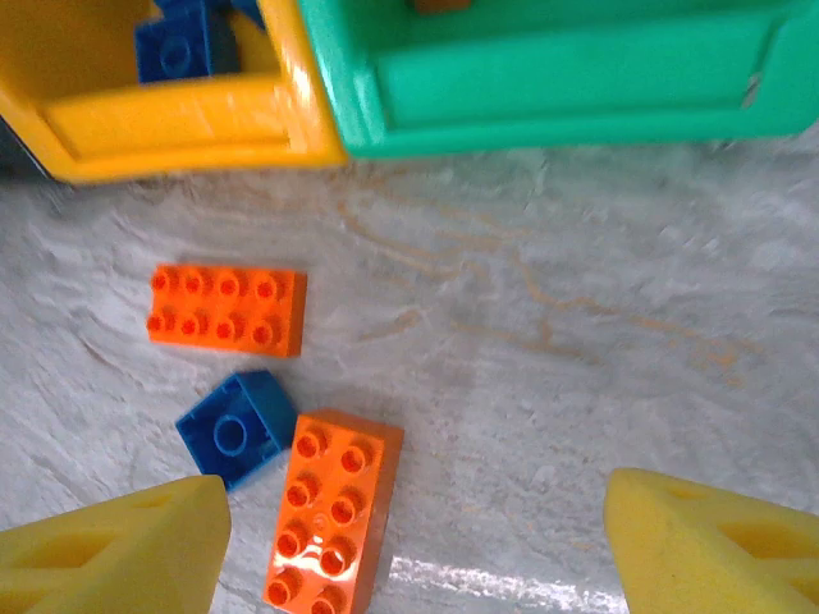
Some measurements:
<question>Tell me the distance between the camera and the green bin. Use centimetres.</question>
<answer>12.2 centimeters</answer>
<question>What's the actual width across the blue lego (centimetres)?</question>
<answer>3.8 centimeters</answer>
<question>Distance from the green bin located at (563, 77) to the blue lego located at (233, 427) (centimetres)?</question>
<answer>14.9 centimeters</answer>
<question>How far does the blue lego lie from the point of view of this shot (centimetres)?</question>
<answer>17.3 centimeters</answer>
